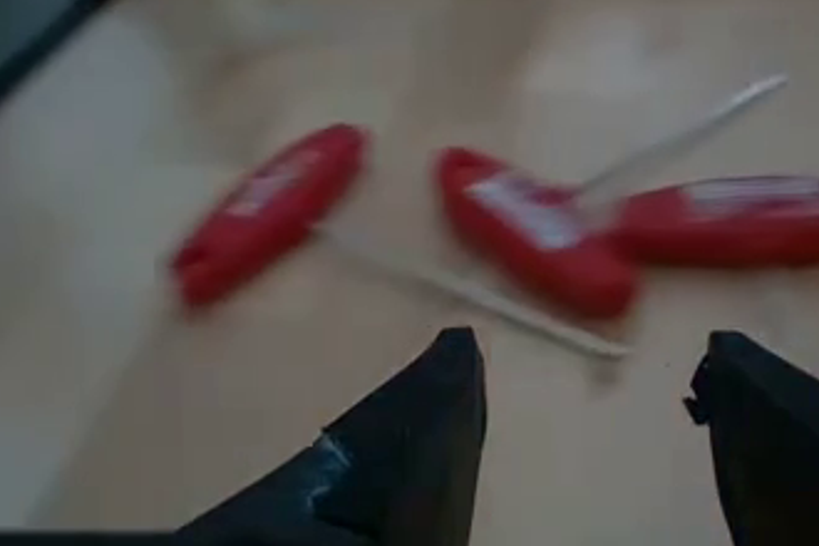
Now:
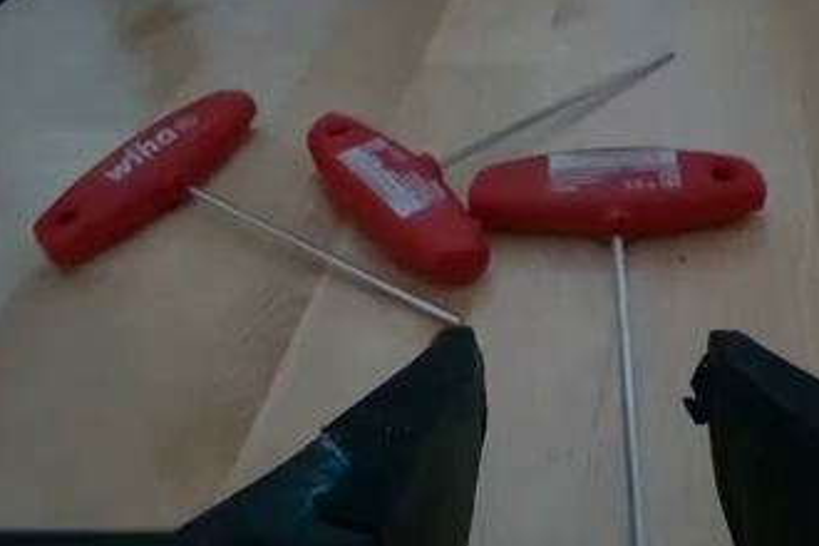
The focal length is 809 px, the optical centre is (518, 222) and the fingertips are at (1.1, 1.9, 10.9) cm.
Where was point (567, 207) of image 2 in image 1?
[713, 236]
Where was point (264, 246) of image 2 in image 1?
[395, 281]
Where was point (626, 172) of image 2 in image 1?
[769, 200]
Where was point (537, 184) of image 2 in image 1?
[678, 214]
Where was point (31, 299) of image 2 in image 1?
[167, 336]
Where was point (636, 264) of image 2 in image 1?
[785, 292]
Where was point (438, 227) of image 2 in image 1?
[583, 258]
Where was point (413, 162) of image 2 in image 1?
[544, 194]
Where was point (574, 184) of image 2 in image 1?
[717, 214]
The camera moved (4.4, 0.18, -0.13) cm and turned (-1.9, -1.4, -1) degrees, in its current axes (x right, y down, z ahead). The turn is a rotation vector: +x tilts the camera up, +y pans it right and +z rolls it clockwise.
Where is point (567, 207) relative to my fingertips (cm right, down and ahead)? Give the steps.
Match in image 1: (713, 236)
Lens distortion: small
Corrected for the turn = (713, 236) rotated by (1.9, 1.4, 1) degrees = (734, 213)
Disparity in x = 734 − 567 = 167 px
Pixels from centre = 734 − 518 = 216 px
Depth = (focal length × move right − pixels from centre × move ahead) / disparity = (809 × 4.4 − 216 × (-0.13)) / 167 = (3559.6 − (-28.08)) / 167 = 3587.68 / 167 = 21.5 cm
Right of the camera = (x − centre x) × depth / focal length = (567 − 518) × 21.5 / 809 = 1.3 cm
Down from the camera = (y − centre y) × depth / focal length = (207 − 222) × 21.5 / 809 = -0.4 cm
Offset = (right, down, depth) − fingertips = (1.3, -0.4, 21.5) − (1.1, 1.9, 10.9) = (0.2, -2.3, 10.6) cm
If I closed now, would that point be between the fingertips? no
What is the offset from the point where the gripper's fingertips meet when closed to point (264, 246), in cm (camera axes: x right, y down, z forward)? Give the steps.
Match in image 1: (395, 281)
Lens distortion: small
Corrected for the turn = (395, 281) rotated by (1.9, 1.4, 1) degrees = (415, 252)
Disparity in x = 415 − 264 = 151 px
Pixels from centre = 415 − 518 = -103 px
Depth = (focal length × move right − pixels from centre × move ahead) / disparity = (809 × 4.4 − (-103) × (-0.13)) / 151 = (3559.6 − 13.39) / 151 = 3546.21 / 151 = 23.5 cm
Right of the camera = (x − centre x) × depth / focal length = (264 − 518) × 23.5 / 809 = -7.4 cm
Down from the camera = (y − centre y) × depth / focal length = (246 − 222) × 23.5 / 809 = 0.7 cm
Offset = (right, down, depth) − fingertips = (-7.4, 0.7, 23.5) − (1.1, 1.9, 10.9) = (-8.5, -1.2, 12.6) cm
If I closed now, would that point be between the fingertips? no
